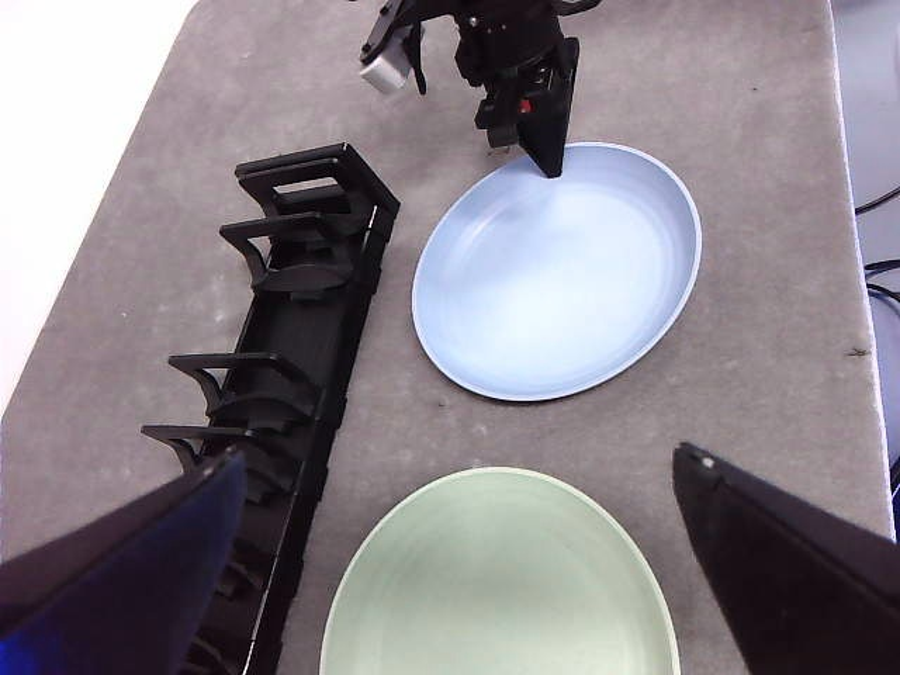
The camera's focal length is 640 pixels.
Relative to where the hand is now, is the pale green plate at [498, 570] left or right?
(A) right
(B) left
A
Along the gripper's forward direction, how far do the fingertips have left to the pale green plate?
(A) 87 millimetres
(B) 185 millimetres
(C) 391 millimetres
B
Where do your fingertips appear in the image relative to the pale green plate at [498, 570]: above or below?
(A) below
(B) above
B
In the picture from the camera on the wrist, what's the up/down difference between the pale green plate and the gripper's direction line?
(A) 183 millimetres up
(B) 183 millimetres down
B
